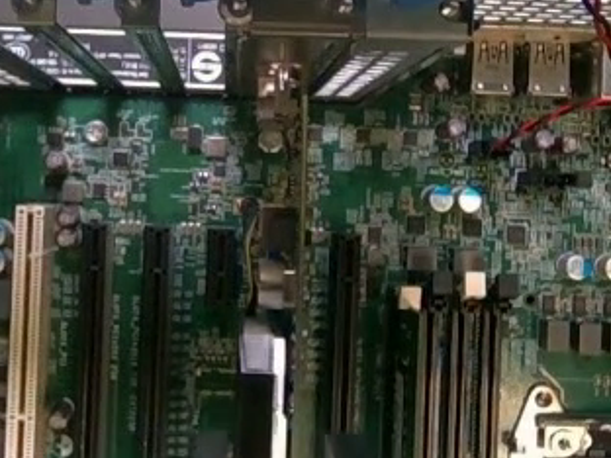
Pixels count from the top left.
[request] Work out how far the point at (414,98) is from the point at (10,261).
A) 26.4 cm
B) 48.2 cm
C) 8.0 cm
D) 14.5 cm
[reply] D)
[request] Work out how far the point at (504,229) is from the point at (138,271).
A) 20.3 cm
B) 12.3 cm
[reply] B)
[request] Work out how far the point at (357,274) is from the point at (132,126).
A) 8.9 cm
B) 6.2 cm
[reply] A)
[request] What's the camera's distance to the point at (414,98)?
A) 52.4 cm
B) 26.2 cm
C) 104.7 cm
[reply] B)
